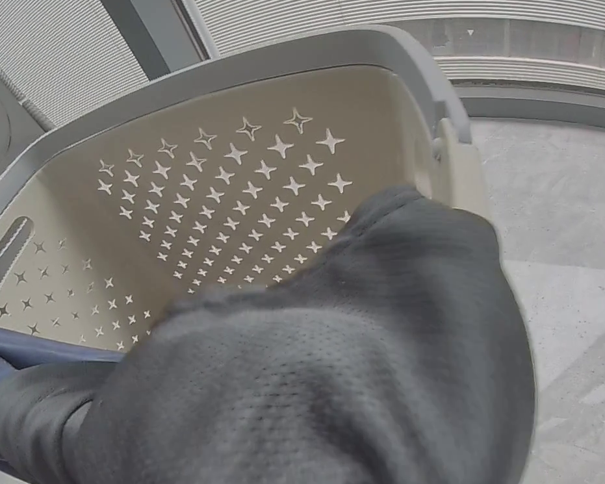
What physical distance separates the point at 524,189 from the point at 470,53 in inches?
13.97

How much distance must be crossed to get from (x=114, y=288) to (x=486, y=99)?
2.610 feet

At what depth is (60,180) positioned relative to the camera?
308mm

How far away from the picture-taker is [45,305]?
0.29 metres

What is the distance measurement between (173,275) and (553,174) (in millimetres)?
675

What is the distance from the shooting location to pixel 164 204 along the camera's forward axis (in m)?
0.34

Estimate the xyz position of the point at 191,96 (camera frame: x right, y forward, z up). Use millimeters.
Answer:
(-81, 250, 115)

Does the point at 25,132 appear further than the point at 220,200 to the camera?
Yes

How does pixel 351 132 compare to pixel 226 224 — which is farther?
pixel 226 224

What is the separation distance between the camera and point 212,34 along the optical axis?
0.78 m

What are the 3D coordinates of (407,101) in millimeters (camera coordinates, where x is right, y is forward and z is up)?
(56, 181, 77)

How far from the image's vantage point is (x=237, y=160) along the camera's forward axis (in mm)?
284

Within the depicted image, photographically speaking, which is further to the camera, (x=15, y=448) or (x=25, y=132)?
(x=25, y=132)

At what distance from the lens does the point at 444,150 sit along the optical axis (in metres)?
0.10

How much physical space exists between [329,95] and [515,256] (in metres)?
0.40

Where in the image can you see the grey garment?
(320, 444)

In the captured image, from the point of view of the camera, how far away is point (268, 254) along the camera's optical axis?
14.65 inches

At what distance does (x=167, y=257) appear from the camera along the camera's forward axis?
0.41 metres
